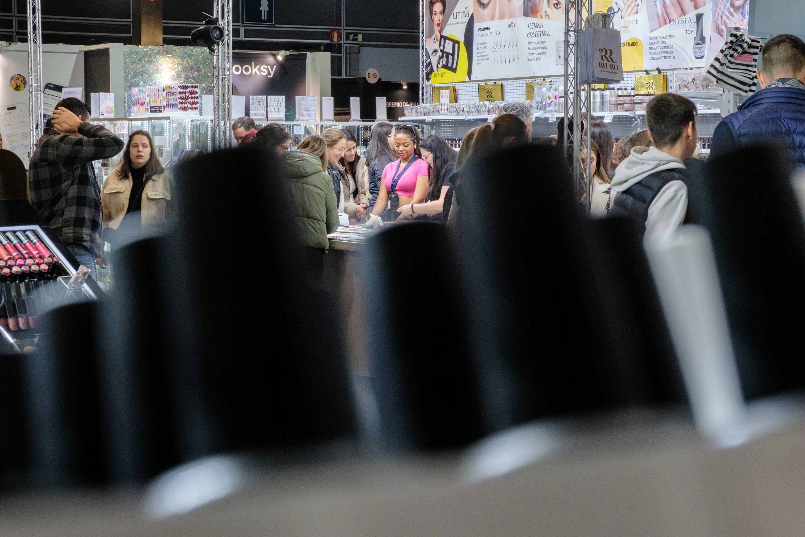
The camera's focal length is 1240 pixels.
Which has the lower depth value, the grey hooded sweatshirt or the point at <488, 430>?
Looks like the point at <488, 430>.
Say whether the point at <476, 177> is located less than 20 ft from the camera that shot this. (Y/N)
Y
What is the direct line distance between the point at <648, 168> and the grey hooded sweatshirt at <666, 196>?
0.7 ft or so.
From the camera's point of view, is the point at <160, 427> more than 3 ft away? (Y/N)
Y
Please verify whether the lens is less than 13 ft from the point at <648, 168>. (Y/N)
N
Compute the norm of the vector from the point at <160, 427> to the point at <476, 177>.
Close to 2.6 ft.
